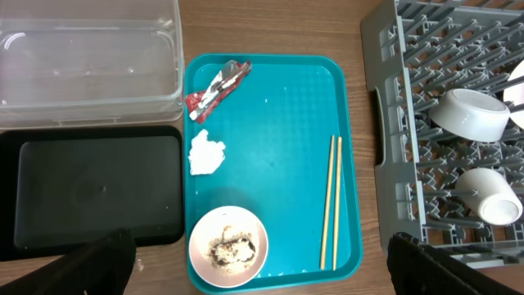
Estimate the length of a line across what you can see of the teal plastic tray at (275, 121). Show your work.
Actual size ≈ 30.5 cm
Opposite edges: (184, 175), (353, 165)
Apparent size = √((353 - 184)² + (175 - 165)²) = 169 px
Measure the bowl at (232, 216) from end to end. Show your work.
Actual size ≈ 12.1 cm
Opposite edges: (199, 276), (257, 218)
Apparent size = √((257 - 199)² + (276 - 218)²) = 82 px
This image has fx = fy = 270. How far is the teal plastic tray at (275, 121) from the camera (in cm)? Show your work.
Distance = focal length × actual size / apparent size = 270 × 30.5 / 169 = 48.7 cm
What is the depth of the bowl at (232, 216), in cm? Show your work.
Distance = focal length × actual size / apparent size = 270 × 12.1 / 82 = 39.8 cm
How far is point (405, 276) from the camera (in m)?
0.085
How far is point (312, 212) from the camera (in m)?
0.482
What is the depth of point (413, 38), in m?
0.555
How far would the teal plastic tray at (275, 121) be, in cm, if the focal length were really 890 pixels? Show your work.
Distance = focal length × actual size / apparent size = 890 × 30.5 / 169 = 160.6 cm
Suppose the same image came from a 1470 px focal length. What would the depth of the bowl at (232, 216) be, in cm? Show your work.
Distance = focal length × actual size / apparent size = 1470 × 12.1 / 82 = 216.9 cm
